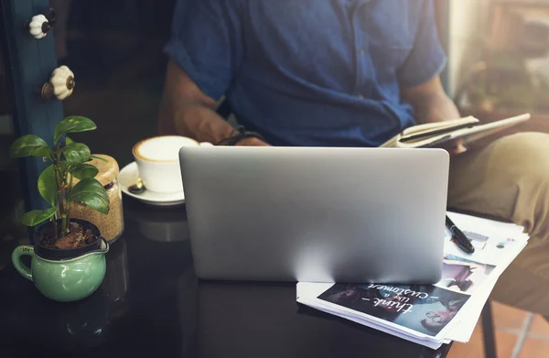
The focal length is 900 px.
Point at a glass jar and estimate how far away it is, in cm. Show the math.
Position in the image: (114, 195)
Edges: (103, 237), (104, 155)
Size in pixels = √((104 - 103)² + (237 - 155)²) = 82 px
Physical size ≈ 10.7 cm
Distance from the camera = focal length × physical size / size in pixels = 900 × 10.7 / 82 = 117.4 cm
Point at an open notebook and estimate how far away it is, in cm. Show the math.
Position in the image: (450, 132)
Edges: (382, 145), (529, 117)
Size in pixels = √((529 - 382)² + (145 - 117)²) = 150 px
Physical size ≈ 20.3 cm
Distance from the camera = focal length × physical size / size in pixels = 900 × 20.3 / 150 = 121.8 cm
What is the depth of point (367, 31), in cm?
148.8
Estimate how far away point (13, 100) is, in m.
1.23
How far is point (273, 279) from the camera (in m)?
1.08
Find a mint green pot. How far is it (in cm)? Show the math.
Position in the image: (64, 273)
Edges: (16, 268), (104, 275)
Size in pixels = √((104 - 16)² + (275 - 268)²) = 88 px
Physical size ≈ 10.3 cm
Distance from the camera = focal length × physical size / size in pixels = 900 × 10.3 / 88 = 105.3 cm
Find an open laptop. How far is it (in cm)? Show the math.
Position in the image: (317, 212)
Edges: (187, 209), (443, 218)
Size in pixels = √((443 - 187)² + (218 - 209)²) = 256 px
Physical size ≈ 29.2 cm
Distance from the camera = focal length × physical size / size in pixels = 900 × 29.2 / 256 = 102.7 cm
